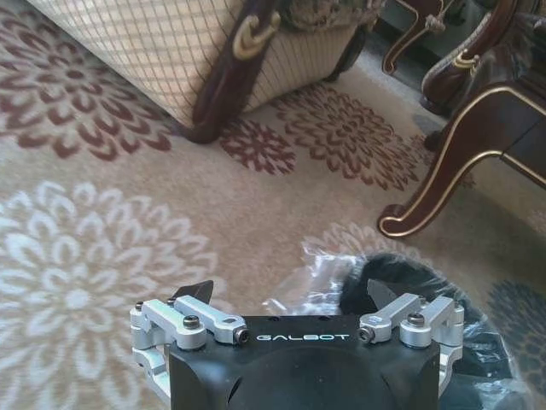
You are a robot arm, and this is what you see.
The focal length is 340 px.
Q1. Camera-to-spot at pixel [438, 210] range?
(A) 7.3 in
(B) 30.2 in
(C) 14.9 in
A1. B

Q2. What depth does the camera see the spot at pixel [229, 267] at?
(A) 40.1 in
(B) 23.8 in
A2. B

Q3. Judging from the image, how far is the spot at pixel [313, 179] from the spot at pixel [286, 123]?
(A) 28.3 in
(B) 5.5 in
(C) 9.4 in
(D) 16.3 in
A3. C

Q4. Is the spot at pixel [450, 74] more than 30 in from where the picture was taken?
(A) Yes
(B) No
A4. A

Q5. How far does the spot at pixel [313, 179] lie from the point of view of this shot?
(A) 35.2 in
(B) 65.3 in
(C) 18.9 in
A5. A

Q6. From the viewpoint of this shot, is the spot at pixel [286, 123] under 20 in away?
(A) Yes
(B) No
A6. B

